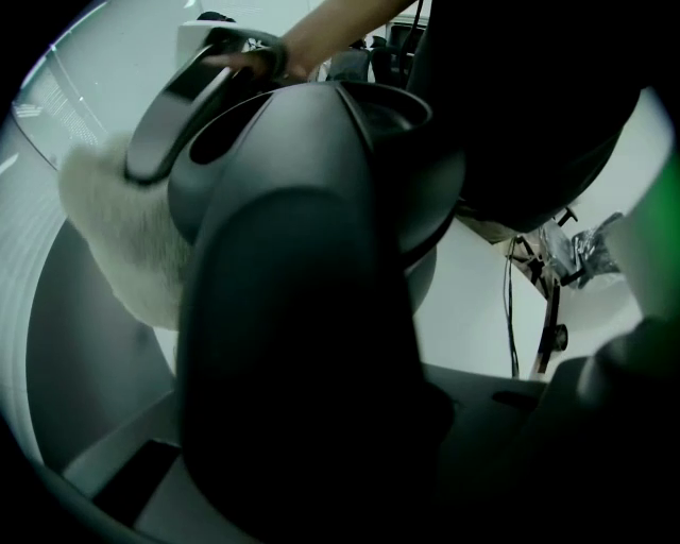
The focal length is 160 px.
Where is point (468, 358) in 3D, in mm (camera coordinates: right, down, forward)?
(207, 140, 201)

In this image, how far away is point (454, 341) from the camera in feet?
0.695

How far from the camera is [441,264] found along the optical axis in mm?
258

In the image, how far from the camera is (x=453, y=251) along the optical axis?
0.873 feet

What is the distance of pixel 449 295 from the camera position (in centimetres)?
23.8

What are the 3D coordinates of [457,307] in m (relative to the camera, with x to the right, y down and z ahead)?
(0.197, 0.059, 0.231)

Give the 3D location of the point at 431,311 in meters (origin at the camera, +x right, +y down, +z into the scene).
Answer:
(0.145, 0.063, 0.230)

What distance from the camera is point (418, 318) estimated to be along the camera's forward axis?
0.227 metres

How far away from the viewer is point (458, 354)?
0.671 feet

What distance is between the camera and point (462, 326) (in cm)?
21.9

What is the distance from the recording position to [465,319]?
22.3 cm

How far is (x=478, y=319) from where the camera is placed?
0.730ft
